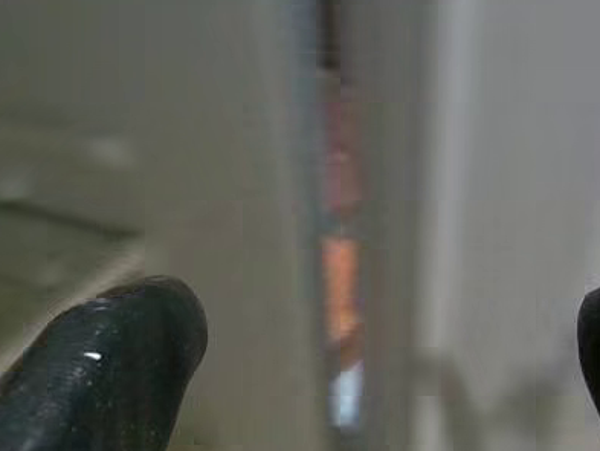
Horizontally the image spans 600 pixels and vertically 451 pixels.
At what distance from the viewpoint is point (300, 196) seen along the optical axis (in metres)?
0.261

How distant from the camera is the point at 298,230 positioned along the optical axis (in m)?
0.271

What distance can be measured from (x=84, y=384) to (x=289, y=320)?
0.801 feet

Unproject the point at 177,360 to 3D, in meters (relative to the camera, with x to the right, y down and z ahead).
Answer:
(-0.018, 0.020, 0.093)

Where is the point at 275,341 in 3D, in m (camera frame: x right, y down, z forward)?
(-0.013, 0.061, 0.323)

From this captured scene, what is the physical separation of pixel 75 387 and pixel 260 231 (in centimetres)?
21.8

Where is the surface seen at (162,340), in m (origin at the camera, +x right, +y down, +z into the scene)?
(-0.019, 0.016, 0.086)

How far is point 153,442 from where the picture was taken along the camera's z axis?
0.084 metres

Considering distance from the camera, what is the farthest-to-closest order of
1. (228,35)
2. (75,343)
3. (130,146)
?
(130,146), (228,35), (75,343)

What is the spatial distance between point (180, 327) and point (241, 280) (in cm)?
21.5

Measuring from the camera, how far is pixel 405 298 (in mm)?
282

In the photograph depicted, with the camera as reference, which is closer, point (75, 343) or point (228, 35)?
point (75, 343)

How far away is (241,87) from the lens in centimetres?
24.1

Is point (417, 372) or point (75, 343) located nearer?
point (75, 343)

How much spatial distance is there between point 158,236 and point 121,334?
23.9 cm

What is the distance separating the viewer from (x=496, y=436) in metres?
0.338

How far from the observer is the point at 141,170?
0.287 m

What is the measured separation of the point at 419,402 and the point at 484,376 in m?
0.037

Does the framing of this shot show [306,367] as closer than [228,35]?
No

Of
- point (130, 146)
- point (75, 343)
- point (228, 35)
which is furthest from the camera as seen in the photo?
point (130, 146)

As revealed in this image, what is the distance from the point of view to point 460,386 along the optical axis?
30.7 cm

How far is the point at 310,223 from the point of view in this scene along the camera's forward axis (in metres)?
0.268
